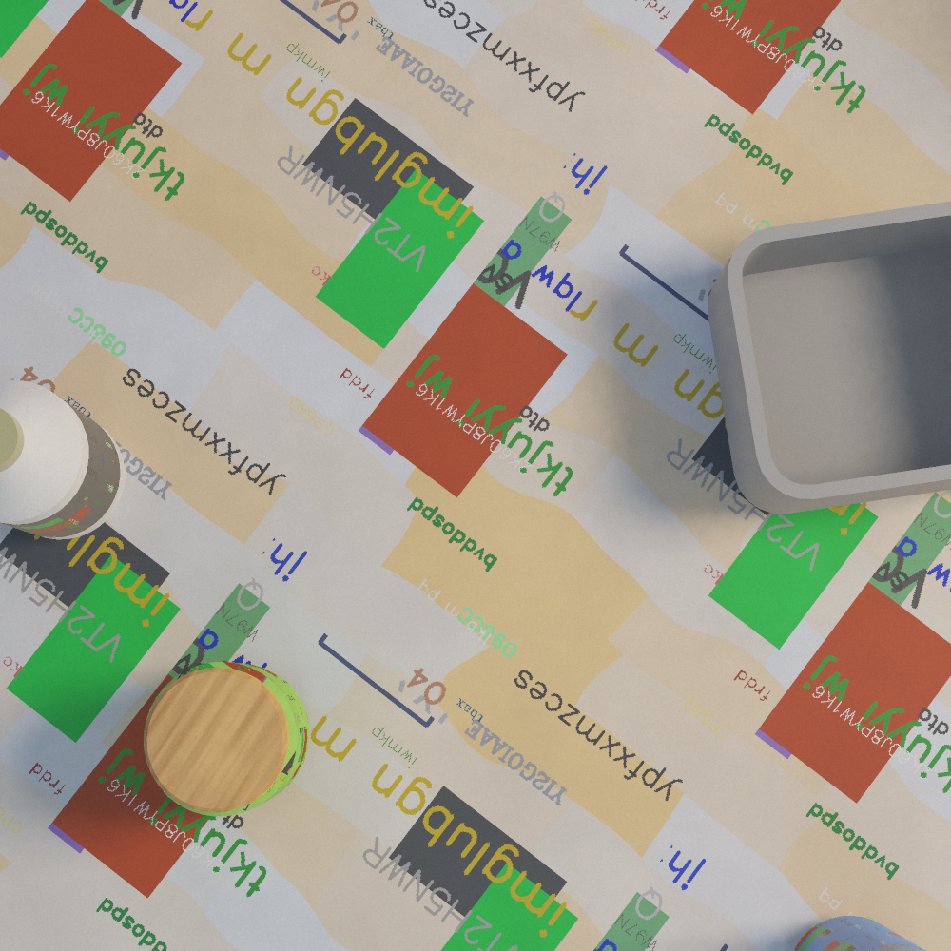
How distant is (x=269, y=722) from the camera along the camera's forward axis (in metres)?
0.93

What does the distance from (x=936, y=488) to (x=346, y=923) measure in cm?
38.5

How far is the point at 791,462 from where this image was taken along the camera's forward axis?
1039 millimetres

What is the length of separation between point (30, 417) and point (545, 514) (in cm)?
28.4

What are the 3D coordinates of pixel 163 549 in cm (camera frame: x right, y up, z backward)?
(-16.8, -4.0, -103.6)

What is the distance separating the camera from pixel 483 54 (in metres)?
1.07

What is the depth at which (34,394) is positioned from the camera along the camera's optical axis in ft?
3.02

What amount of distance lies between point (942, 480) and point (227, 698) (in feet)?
1.21

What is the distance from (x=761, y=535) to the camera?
1.04 meters

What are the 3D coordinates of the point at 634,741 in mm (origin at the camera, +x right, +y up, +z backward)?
(85, -141, -1026)

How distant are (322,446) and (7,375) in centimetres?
17.6

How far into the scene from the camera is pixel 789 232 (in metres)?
0.97

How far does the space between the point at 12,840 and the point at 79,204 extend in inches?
13.54

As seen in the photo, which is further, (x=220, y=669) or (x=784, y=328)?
(x=784, y=328)

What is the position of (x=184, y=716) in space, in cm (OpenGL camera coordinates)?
(-14.0, -11.6, -92.7)

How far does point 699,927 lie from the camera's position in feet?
3.33

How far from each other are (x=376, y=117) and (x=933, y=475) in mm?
359

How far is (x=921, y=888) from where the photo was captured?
1018 millimetres

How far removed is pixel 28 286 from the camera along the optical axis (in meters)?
1.05

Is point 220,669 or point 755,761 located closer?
point 220,669

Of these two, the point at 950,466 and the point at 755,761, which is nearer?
the point at 950,466
